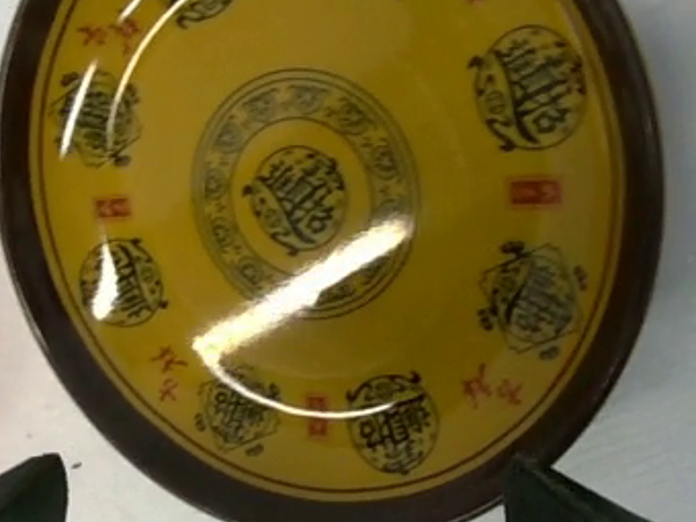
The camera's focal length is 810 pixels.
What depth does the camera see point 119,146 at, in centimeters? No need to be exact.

19 centimeters

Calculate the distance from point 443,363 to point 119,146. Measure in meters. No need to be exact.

0.09 meters

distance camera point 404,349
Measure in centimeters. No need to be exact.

18 centimeters

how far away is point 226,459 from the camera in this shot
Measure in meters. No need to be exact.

0.19 meters

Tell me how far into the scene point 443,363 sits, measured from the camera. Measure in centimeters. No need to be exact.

18 centimeters

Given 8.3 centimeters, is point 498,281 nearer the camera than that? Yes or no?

no

